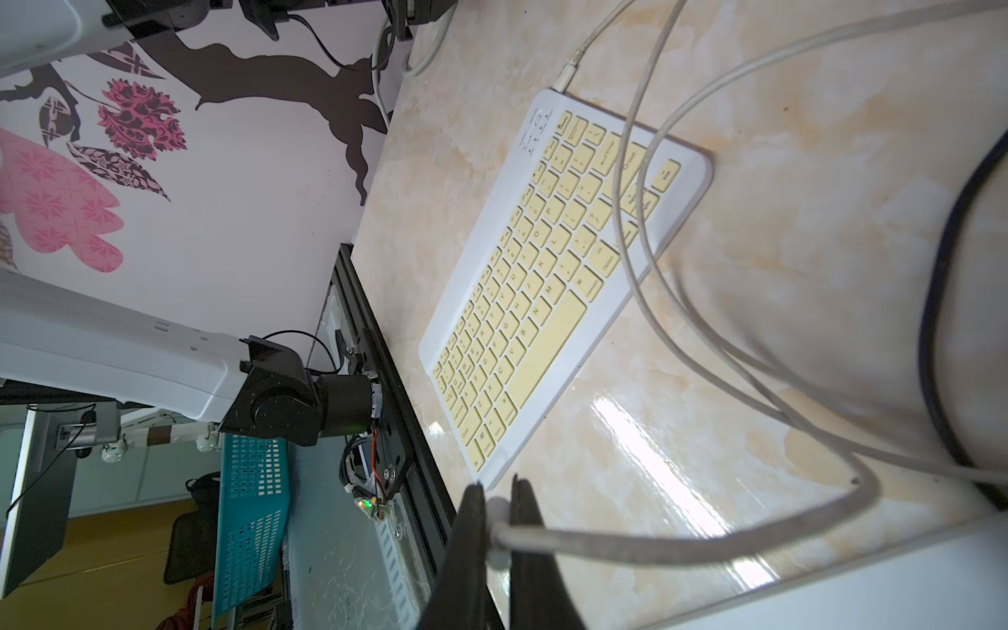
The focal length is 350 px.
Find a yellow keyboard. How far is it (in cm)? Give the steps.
Location: (537, 292)
Edges: (464, 453), (620, 120)
Apparent size = √((620 − 464)² + (453 − 120)²) = 368 px
True size ≈ 24.7 cm
Distance from the camera = focal length × true size / apparent size = 350 × 24.7 / 368 = 23.5 cm
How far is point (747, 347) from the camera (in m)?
0.15
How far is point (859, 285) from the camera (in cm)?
12.6
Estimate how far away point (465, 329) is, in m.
0.30
